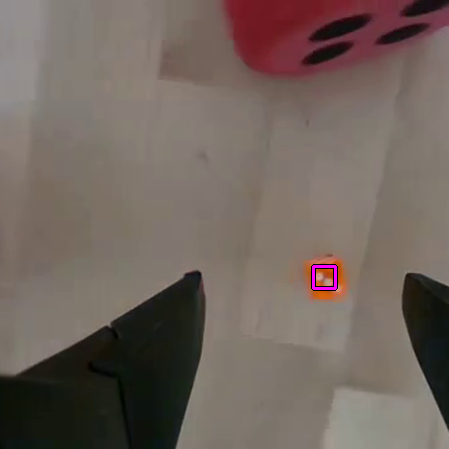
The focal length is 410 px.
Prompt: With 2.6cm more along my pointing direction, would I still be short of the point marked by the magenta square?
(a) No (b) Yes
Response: (b)

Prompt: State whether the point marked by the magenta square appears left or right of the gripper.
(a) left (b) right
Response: (b)

